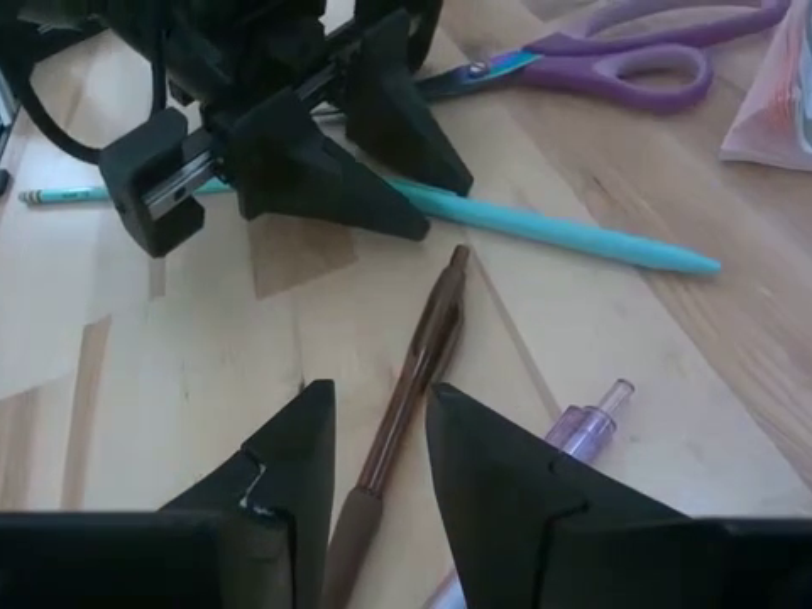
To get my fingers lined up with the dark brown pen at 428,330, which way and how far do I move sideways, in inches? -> 0.9 to the right
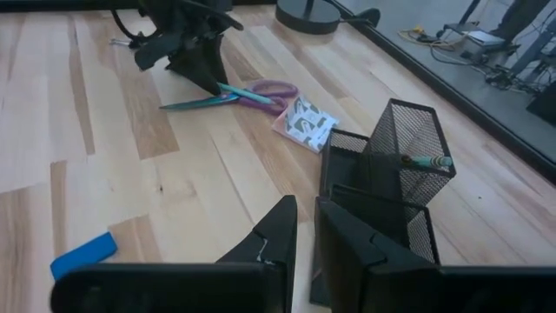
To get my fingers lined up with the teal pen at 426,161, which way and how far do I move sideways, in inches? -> 4.5 to the right
